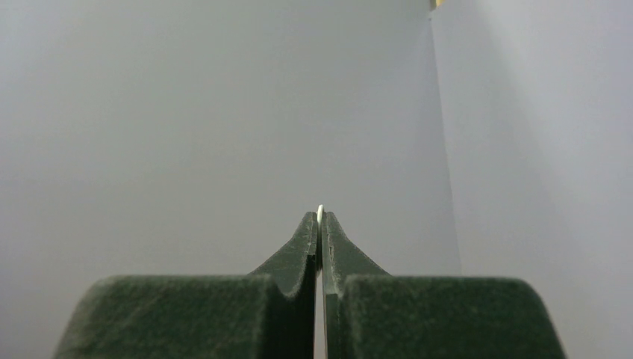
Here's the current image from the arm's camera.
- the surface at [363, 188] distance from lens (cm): 65
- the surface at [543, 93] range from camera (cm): 45
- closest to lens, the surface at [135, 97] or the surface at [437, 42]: surface at [135, 97]
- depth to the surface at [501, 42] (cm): 51
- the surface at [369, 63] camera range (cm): 65
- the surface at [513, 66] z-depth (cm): 50
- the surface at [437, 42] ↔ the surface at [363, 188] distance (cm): 35
